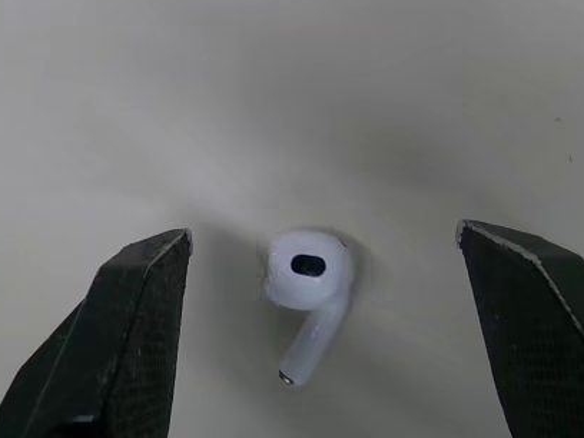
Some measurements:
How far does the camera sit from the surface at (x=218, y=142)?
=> The depth is 5.0 inches.
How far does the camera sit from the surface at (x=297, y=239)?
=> The depth is 4.8 inches.
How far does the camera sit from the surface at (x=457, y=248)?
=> The depth is 4.9 inches.
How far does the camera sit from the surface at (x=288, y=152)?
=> The depth is 5.0 inches.
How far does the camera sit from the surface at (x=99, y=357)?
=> The depth is 2.5 inches.
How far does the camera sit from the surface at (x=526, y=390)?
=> The depth is 3.1 inches.
